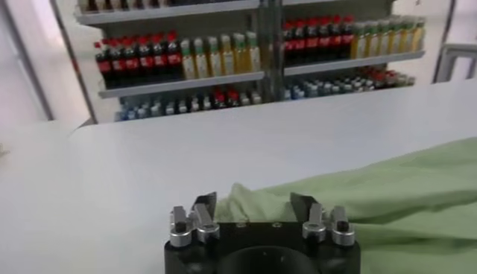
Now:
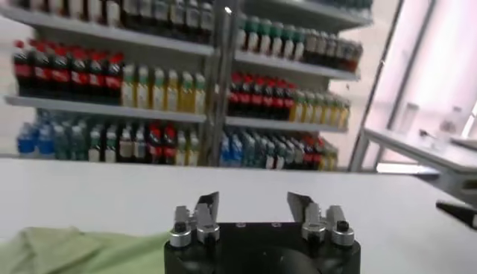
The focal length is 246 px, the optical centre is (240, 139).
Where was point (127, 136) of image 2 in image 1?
[196, 106]
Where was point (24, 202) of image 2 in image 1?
[148, 145]
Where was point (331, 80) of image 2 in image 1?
[395, 2]
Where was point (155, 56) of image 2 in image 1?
[204, 26]
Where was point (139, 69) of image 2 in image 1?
[194, 41]
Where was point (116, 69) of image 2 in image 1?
[174, 46]
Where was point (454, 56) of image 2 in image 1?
out of view
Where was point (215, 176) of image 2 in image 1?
[292, 108]
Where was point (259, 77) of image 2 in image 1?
[311, 19]
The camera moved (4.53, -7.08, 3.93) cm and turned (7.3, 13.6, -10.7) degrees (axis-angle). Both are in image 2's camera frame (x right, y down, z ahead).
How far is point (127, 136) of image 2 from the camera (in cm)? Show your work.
Same point in image 1: (196, 106)
Lens distortion: small
Corrected for the turn = (196, 106) rotated by (-7.3, -13.6, 10.7) degrees = (138, 123)
Shift in y = 123 − 136 = -13 px
Pixels from centre = 123 − 139 = -16 px
Depth = (focal length × move down − pixels from centre × move ahead) ÷ shift = (246 × (-7.08) − (-16) × 3.93) ÷ (-13) = (-1741.68 − (-62.88)) ÷ (-13) = -1678.8 ÷ (-13) = 129.1 cm
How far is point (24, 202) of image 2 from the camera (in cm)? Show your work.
Same point in image 1: (148, 145)
Lens distortion: small
Corrected for the turn = (148, 145) rotated by (-7.3, -13.6, 10.7) degrees = (70, 154)
Shift in y = 154 − 202 = -48 px
Pixels from centre = 154 − 139 = 15 px
Depth = (focal length × move down − pixels from centre × move ahead) ÷ shift = (246 × (-7.08) − 15 × 3.93) ÷ (-48) = (-1741.68 − 58.95) ÷ (-48) = -1800.63 ÷ (-48) = 37.5 cm
